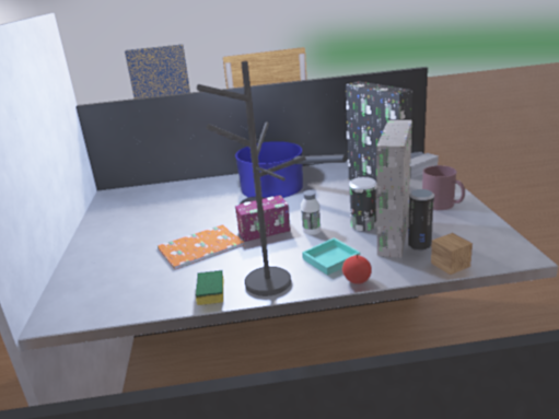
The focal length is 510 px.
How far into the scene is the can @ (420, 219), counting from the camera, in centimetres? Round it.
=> 112
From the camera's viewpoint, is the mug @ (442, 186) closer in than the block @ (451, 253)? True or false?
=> false
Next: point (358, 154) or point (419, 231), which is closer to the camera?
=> point (419, 231)
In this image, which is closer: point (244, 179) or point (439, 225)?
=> point (439, 225)
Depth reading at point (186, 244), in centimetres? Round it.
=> 126
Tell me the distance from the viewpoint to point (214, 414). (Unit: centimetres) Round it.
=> 62
